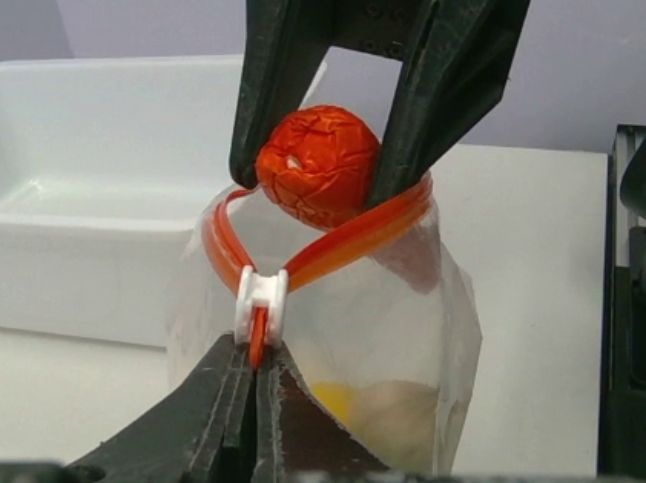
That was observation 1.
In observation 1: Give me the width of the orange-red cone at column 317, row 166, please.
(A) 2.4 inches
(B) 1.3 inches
(B) 1.3 inches
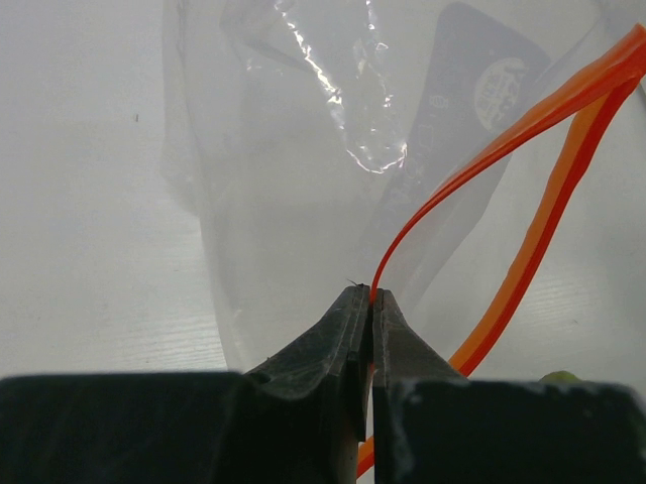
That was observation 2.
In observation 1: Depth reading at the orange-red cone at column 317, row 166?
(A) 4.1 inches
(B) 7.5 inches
(B) 7.5 inches
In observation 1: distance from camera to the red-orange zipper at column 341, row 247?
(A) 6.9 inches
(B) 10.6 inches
(A) 6.9 inches
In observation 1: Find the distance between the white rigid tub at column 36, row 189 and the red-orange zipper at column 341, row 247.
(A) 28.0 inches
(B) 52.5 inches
(A) 28.0 inches
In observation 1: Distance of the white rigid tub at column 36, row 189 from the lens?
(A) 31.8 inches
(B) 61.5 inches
(A) 31.8 inches
